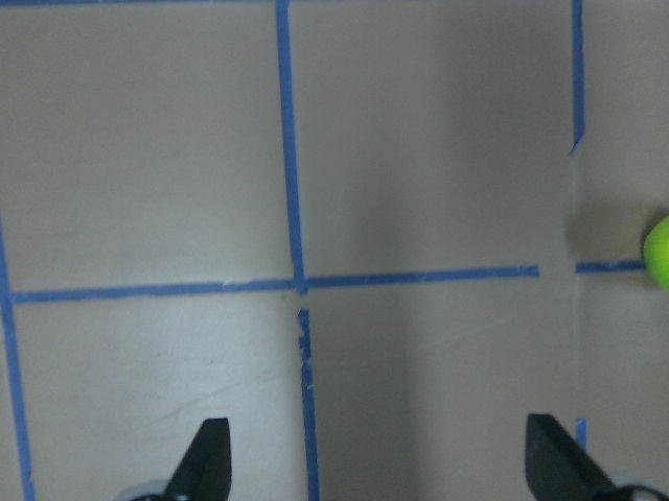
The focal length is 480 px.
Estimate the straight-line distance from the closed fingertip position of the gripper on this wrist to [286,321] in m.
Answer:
0.255

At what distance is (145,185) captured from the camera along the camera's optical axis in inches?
15.47

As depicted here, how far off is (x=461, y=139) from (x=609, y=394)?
26.2 centimetres

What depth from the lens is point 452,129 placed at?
40.3 cm

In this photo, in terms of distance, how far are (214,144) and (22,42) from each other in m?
0.168

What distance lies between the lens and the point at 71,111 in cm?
38.5

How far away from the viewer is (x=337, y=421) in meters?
0.418

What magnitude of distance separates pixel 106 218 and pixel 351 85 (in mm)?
227

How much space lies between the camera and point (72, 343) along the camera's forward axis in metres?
0.400

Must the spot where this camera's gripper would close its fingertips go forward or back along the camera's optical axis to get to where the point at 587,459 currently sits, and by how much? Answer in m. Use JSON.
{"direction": "back", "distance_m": 0.043}

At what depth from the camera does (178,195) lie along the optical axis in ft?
1.296

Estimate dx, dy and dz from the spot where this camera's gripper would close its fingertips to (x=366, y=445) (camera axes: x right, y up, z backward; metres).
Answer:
(0.013, -0.110, -0.261)

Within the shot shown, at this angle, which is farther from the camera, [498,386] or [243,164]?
[498,386]

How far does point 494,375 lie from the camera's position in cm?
42.2

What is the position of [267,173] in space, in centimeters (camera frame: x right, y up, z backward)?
(-5.8, 6.5, -39.7)

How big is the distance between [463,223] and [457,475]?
223 millimetres

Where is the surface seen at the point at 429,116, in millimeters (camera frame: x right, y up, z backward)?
(76, 113, -401)

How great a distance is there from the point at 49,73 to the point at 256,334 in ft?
0.871

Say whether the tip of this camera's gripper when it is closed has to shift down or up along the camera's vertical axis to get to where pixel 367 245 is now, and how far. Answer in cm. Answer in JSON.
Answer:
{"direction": "up", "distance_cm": 6.3}

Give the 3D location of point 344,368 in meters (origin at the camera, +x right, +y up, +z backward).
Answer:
(0.006, -0.100, -0.415)

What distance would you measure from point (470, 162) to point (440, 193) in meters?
0.036

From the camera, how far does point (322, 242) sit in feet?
1.328

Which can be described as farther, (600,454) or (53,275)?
(600,454)

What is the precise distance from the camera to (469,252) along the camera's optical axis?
412 millimetres

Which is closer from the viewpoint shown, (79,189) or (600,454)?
(79,189)
